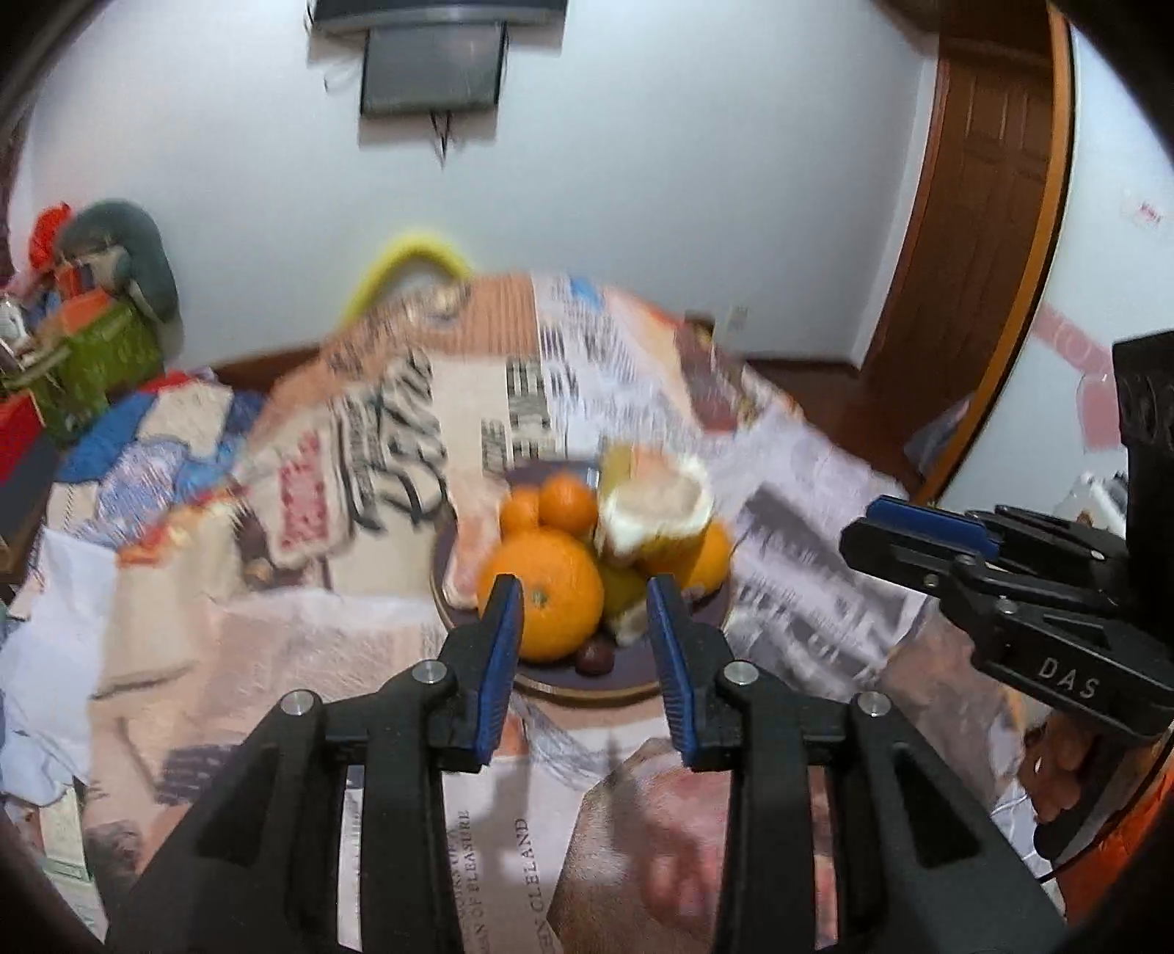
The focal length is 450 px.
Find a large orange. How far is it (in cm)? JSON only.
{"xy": [556, 571], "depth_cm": 21.7}
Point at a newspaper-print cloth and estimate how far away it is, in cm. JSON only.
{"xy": [291, 577], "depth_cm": 23.4}
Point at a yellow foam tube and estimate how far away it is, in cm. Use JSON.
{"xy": [422, 246], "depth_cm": 118.9}
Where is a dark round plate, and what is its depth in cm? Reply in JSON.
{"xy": [633, 677], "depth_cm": 22.7}
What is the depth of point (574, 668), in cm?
23.1
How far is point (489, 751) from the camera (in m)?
0.070
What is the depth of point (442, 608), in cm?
23.8
